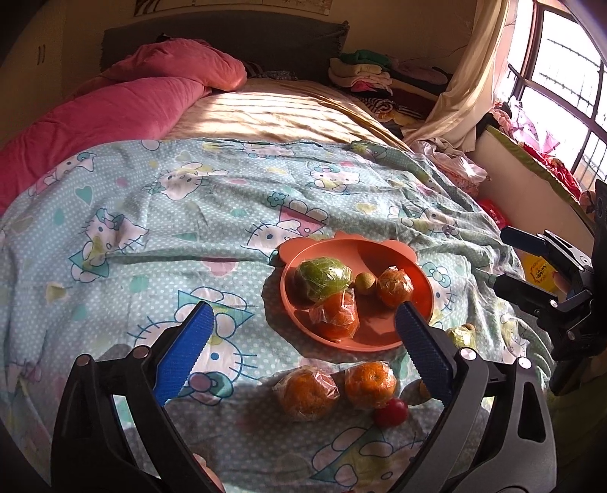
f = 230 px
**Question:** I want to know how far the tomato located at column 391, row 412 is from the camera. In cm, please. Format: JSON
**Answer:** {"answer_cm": 13.9}

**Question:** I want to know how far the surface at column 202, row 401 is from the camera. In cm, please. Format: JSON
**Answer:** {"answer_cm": 13.0}

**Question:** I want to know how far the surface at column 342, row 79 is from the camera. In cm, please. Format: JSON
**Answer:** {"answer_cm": 139.3}

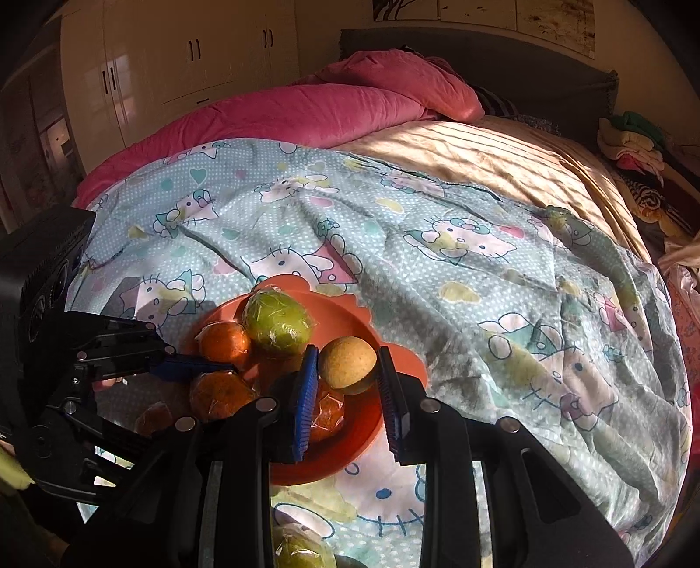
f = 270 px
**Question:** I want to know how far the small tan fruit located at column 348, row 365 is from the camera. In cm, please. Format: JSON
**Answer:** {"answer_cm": 10.5}

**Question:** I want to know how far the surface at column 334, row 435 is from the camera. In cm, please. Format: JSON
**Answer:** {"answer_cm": 14.0}

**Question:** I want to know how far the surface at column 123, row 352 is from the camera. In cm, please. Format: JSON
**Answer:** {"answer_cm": 11.7}

